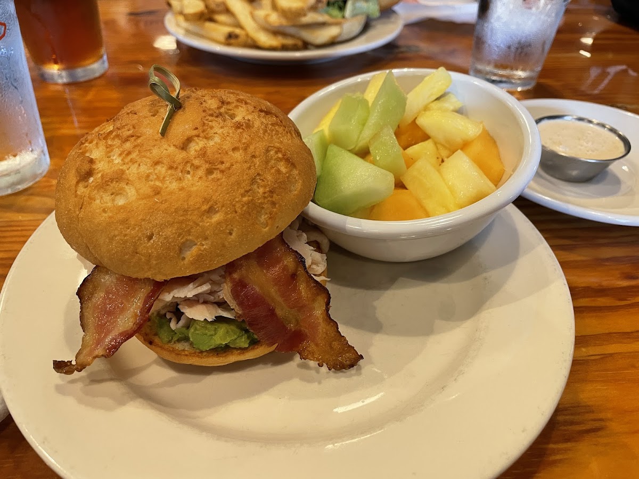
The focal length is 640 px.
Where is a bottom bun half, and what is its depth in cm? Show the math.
Position in the image: (197, 354)
Edge pixels: (135, 336), (275, 348)
Apparent size = √((275 - 135)² + (348 - 336)²) = 141 px
Real size ≈ 7.1 cm
Distance from the camera = focal length · real size / apparent size = 640 · 7.1 / 141 = 32.2 cm
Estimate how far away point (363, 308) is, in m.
0.37
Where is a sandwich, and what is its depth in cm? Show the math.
Position in the image: (198, 234)
Edge pixels: (104, 124), (329, 367)
Apparent size = √((329 - 104)² + (367 - 124)²) = 331 px
Real size ≈ 16.1 cm
Distance from the camera = focal length · real size / apparent size = 640 · 16.1 / 331 = 31.1 cm
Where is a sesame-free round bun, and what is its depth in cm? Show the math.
Position in the image: (184, 184)
Edge pixels: (55, 217), (309, 152)
Apparent size = √((309 - 55)² + (217 - 152)²) = 262 px
Real size ≈ 12.3 cm
Distance from the camera = focal length · real size / apparent size = 640 · 12.3 / 262 = 30.0 cm
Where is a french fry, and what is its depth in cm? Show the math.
Position in the image: (317, 29)
Edge pixels: (256, 23), (360, 31)
Apparent size = √((360 - 256)² + (31 - 23)²) = 104 px
Real size ≈ 9.5 cm
Distance from the camera = focal length · real size / apparent size = 640 · 9.5 / 104 = 58.5 cm
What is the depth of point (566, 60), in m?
0.65
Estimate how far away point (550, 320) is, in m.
0.33
